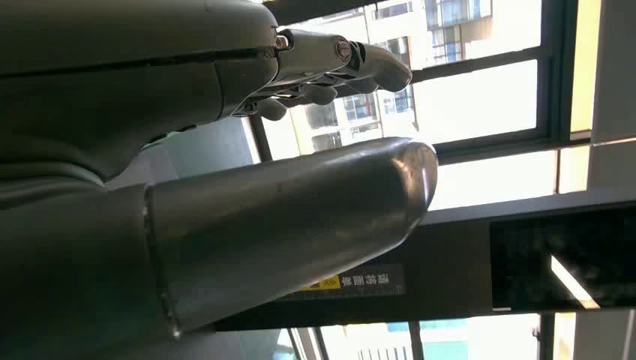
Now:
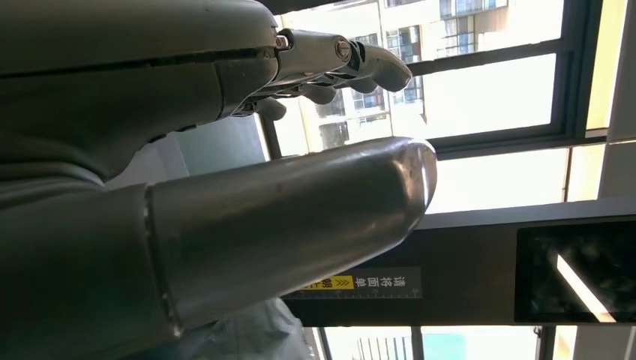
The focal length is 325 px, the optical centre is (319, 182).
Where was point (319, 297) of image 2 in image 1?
[308, 298]
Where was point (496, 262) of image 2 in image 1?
[473, 255]
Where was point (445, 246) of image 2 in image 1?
[425, 242]
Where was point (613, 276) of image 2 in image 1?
[578, 264]
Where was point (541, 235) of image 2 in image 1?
[511, 228]
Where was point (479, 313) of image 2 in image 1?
[461, 306]
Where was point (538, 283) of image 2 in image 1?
[513, 274]
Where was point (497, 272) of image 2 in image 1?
[474, 265]
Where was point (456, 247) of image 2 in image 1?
[434, 243]
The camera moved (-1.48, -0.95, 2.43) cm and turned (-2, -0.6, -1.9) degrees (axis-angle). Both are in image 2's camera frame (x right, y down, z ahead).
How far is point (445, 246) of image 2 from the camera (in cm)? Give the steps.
Match in image 1: (425, 242)
Lens distortion: small
With the camera's turn undone = (425, 242) rotated by (2, 0.6, 1.9) degrees = (426, 234)
Parallax in x = 426 - 445 = -19 px
Pixels from centre = 426 - 319 = 107 px
Depth = (focal length × move right - pixels from centre × move ahead) / parallax = (325 × (-1.48) - 107 × 2.43) / (-19) = (-481 - 260.01) / (-19) = -741.01 / (-19) = 39.0 cm
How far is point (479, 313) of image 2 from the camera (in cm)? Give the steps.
Match in image 1: (461, 306)
Lens distortion: small
With the camera's turn undone = (461, 306) rotated by (2, 0.6, 1.9) degrees = (459, 298)
Parallax in x = 459 - 479 = -20 px
Pixels from centre = 459 - 319 = 140 px
Depth = (focal length × move right - pixels from centre × move ahead) / parallax = (325 × (-1.48) - 140 × 2.43) / (-20) = (-481 - 340.2) / (-20) = -821.2 / (-20) = 41.1 cm
